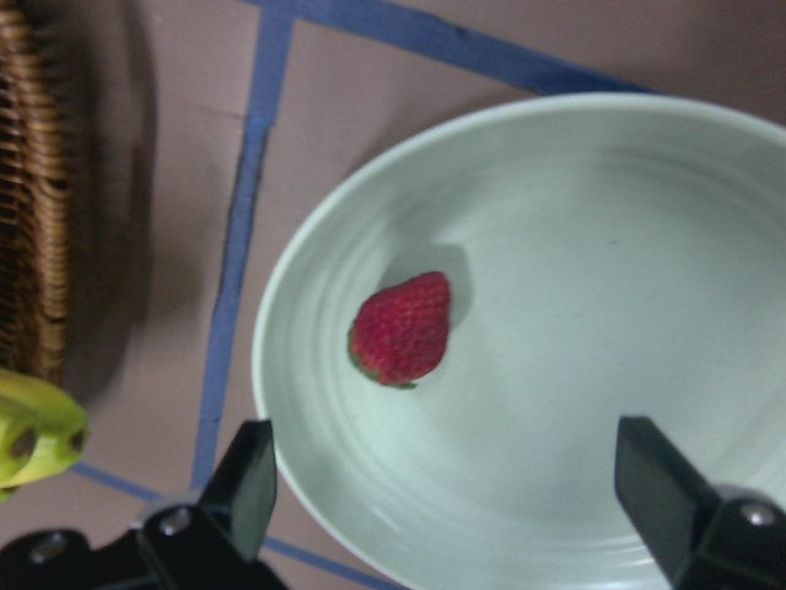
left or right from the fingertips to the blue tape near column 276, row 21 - left
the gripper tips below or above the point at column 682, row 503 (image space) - above
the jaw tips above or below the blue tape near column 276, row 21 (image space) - below
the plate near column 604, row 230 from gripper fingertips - 7.2 centimeters
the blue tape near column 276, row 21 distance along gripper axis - 1.9 centimeters
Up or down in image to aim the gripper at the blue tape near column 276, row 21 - up
